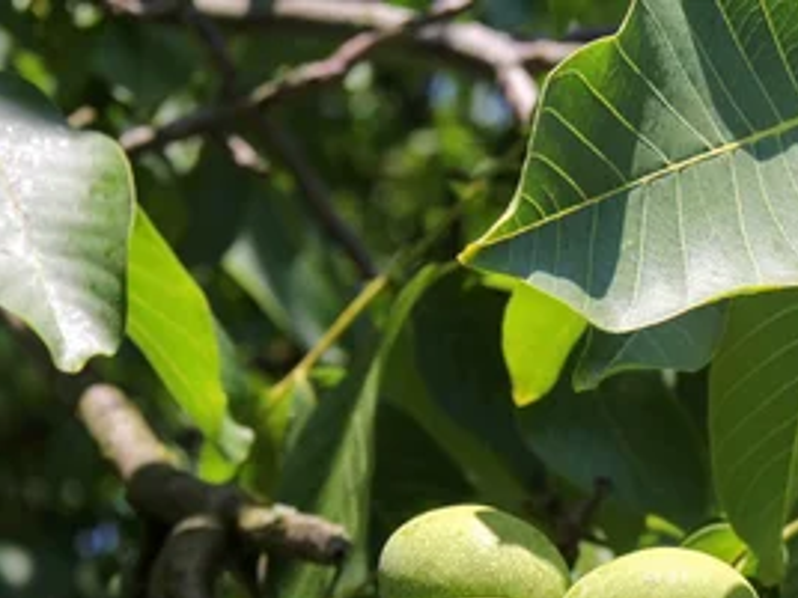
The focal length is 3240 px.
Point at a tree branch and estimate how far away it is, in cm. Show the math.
Pixel: (198, 492)
Edges: (78, 415), (334, 563)
Apparent size = √((334 - 78)² + (563 - 415)²) = 296 px
Real size ≈ 8.4 cm
Distance = focal length · real size / apparent size = 3240 · 8.4 / 296 = 91.9 cm
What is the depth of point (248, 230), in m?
1.07
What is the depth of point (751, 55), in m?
0.68
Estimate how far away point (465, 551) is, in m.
0.70
